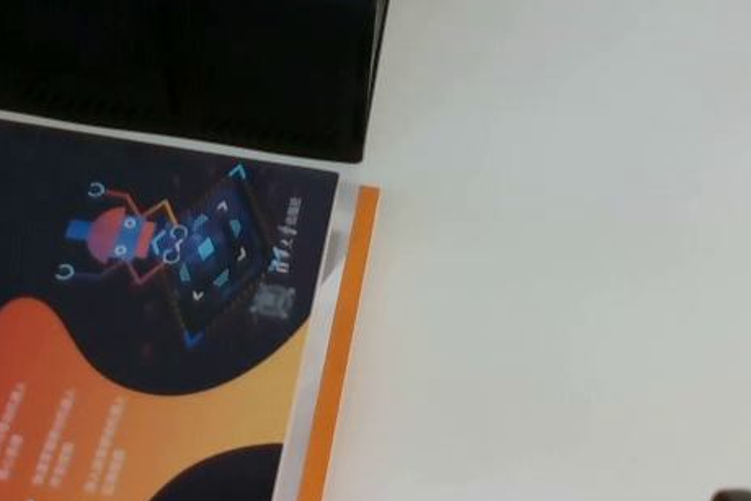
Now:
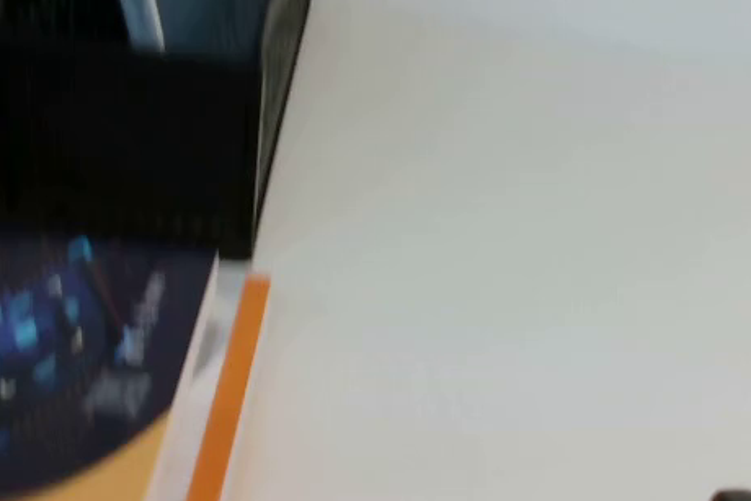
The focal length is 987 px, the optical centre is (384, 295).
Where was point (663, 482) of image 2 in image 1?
[722, 329]
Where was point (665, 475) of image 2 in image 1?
[724, 324]
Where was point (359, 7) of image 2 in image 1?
out of view
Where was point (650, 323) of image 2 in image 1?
[730, 192]
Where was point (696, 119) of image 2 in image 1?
out of view
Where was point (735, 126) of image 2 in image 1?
out of view
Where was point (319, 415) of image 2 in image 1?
[456, 271]
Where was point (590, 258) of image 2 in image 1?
[685, 130]
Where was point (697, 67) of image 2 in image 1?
out of view
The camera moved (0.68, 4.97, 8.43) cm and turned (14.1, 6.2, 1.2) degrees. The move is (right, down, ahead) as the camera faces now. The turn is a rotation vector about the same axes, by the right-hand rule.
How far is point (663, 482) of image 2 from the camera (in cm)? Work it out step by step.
Same point in image 1: (722, 329)
Lens distortion: small
Corrected for the turn = (722, 329) rotated by (-14.1, -6.2, -1.2) degrees = (620, 568)
Parallax in y = 568 - 482 = 86 px
Pixels from centre = 568 - 295 = 273 px
Depth = (focal length * move down - pixels from centre * move ahead) / parallax = (987 * 4.97 - 273 * 8.43) / 86 = (4905.39 - 2301.39) / 86 = 2604 / 86 = 30.3 cm
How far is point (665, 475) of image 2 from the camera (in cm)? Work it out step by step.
Same point in image 1: (724, 324)
Lens distortion: small
Corrected for the turn = (724, 324) rotated by (-14.1, -6.2, -1.2) degrees = (621, 563)
Parallax in y = 563 - 475 = 88 px
Pixels from centre = 563 - 295 = 268 px
Depth = (focal length * move down - pixels from centre * move ahead) / parallax = (987 * 4.97 - 268 * 8.43) / 88 = (4905.39 - 2259.24) / 88 = 2646.15 / 88 = 30.1 cm
